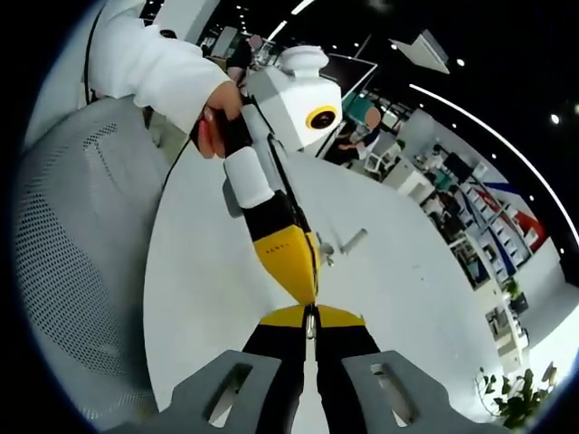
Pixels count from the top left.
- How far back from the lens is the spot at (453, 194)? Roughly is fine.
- 3.68 m
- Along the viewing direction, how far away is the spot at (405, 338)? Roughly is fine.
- 0.27 m
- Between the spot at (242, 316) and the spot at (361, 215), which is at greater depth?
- The spot at (361, 215)
